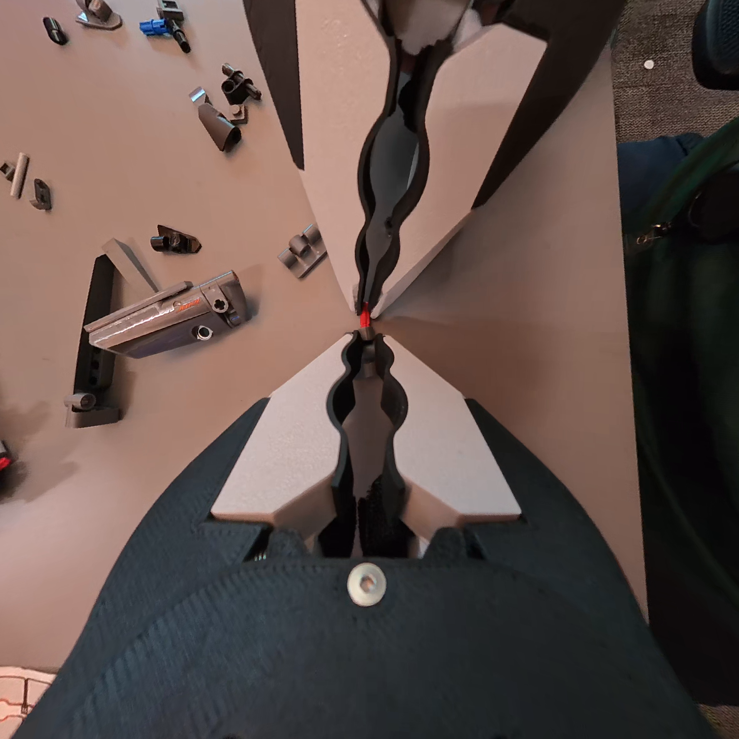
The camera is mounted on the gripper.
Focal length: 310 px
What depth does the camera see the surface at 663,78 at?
881 mm.
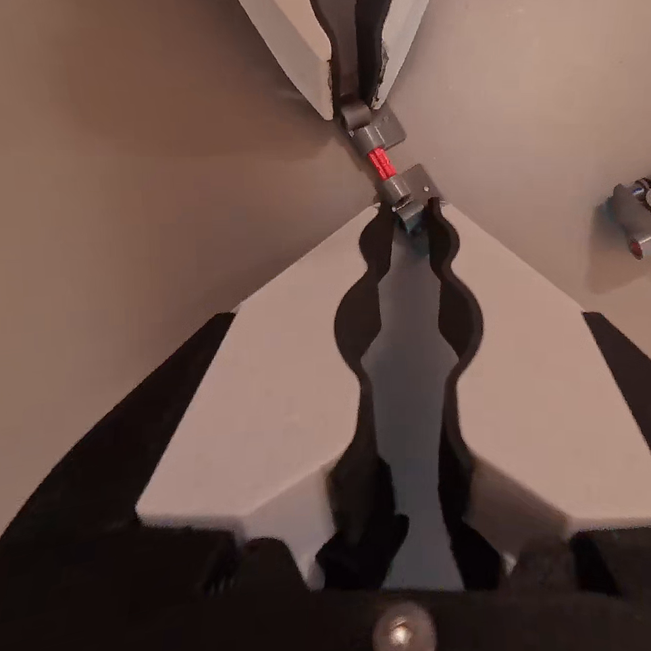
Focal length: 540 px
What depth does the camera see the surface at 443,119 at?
150 mm.
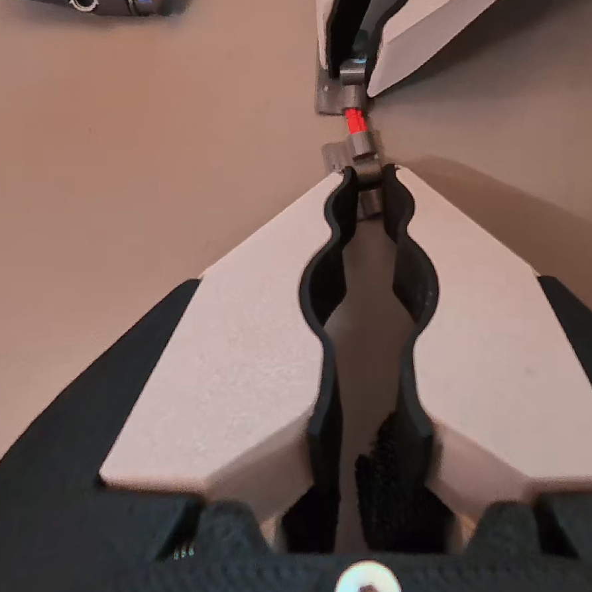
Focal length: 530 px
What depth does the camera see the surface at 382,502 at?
152 mm.
